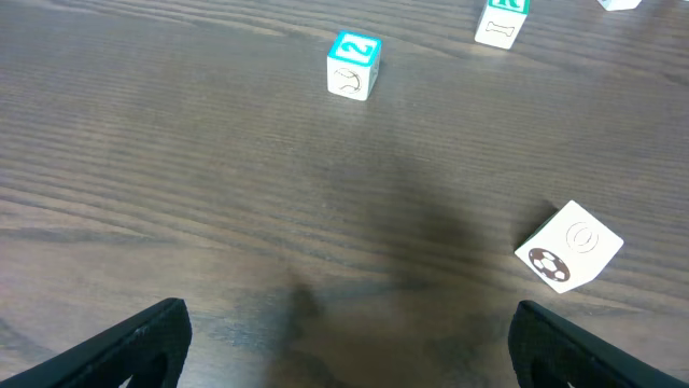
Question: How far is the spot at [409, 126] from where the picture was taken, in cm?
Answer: Around 23.6 cm.

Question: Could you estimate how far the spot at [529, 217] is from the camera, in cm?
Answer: Around 20.5 cm.

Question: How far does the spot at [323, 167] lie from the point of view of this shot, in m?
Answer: Around 0.219 m.

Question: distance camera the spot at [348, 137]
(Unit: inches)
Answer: Around 9.1 in.

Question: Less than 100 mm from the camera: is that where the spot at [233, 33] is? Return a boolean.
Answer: False

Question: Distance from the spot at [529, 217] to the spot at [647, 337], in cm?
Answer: Around 7.9 cm.

